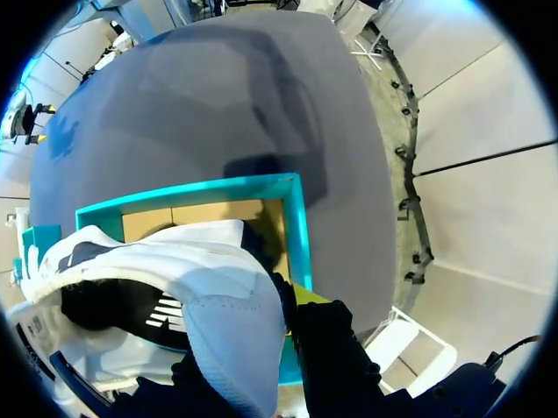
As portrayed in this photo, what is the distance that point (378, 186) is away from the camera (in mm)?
345

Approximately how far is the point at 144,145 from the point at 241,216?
28.2 cm

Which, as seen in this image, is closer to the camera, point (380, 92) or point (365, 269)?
point (365, 269)

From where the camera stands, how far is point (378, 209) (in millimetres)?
344

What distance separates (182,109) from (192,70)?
0.128 meters

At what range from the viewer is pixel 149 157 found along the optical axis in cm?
31.6

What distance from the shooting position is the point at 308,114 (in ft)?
1.116

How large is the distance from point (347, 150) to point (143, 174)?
1.410ft

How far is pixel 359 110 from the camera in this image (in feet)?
1.146

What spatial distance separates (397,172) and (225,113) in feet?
4.270

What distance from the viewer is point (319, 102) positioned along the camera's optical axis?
1.126ft

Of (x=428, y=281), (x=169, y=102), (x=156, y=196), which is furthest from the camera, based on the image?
(x=428, y=281)

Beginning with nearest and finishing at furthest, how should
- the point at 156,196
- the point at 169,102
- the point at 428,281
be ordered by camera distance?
the point at 156,196, the point at 169,102, the point at 428,281

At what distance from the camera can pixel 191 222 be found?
0.315 metres

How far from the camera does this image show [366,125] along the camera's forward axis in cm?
34.9

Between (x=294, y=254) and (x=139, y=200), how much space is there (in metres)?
0.216

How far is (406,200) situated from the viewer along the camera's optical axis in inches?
45.25

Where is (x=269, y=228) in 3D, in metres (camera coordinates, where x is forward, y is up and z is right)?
(0.324, -0.034, -0.016)

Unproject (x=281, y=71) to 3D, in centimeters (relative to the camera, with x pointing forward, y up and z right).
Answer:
(34.0, 31.6, 0.6)

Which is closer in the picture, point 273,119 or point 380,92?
point 273,119

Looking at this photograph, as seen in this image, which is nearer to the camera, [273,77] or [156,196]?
[156,196]

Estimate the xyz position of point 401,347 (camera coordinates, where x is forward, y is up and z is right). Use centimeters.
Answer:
(74.6, -88.9, 80.2)

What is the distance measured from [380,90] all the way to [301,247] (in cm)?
169.1
